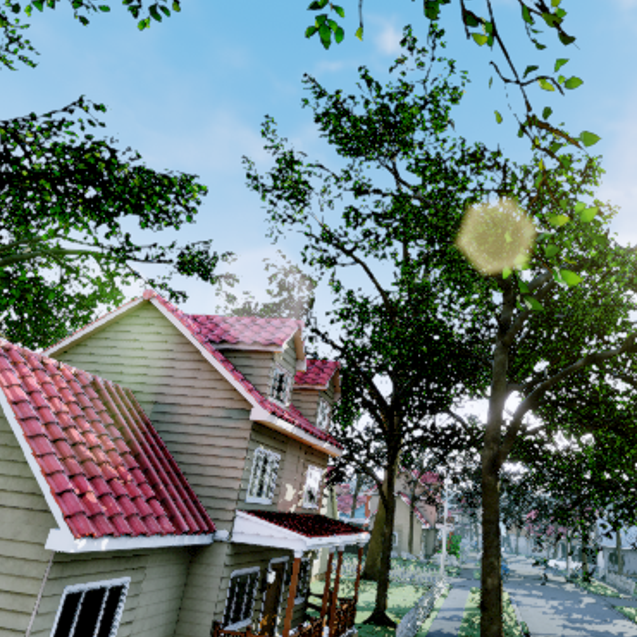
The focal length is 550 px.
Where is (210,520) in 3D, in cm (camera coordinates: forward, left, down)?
(1494, 251, 493)

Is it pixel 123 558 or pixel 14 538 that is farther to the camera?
pixel 123 558

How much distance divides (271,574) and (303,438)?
12.6 feet

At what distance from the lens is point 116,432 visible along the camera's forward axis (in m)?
14.1

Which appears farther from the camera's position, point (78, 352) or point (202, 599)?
point (78, 352)

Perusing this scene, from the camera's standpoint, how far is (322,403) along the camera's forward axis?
71.6 feet

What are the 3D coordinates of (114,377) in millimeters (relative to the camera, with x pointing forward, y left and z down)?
(17347, 5726, 1574)

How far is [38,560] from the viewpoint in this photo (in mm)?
10605

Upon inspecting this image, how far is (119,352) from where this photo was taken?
17597mm

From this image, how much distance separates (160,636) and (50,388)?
6166 millimetres

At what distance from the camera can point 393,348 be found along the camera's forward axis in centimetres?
2210

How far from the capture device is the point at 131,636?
12.9 m

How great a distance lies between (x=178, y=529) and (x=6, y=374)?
490cm

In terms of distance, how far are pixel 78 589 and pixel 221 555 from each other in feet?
13.7

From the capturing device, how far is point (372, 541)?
40002mm

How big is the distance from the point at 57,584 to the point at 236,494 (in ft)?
16.6

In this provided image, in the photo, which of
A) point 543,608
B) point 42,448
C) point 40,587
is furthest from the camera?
point 543,608

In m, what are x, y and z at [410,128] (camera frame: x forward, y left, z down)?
(30.42, -5.46, -11.11)

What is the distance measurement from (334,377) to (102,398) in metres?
9.80

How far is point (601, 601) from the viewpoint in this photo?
41.4 metres

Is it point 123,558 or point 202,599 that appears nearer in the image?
point 123,558

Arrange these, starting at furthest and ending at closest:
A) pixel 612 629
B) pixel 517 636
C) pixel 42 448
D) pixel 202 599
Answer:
pixel 612 629 → pixel 517 636 → pixel 202 599 → pixel 42 448

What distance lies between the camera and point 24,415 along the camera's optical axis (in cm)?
1146
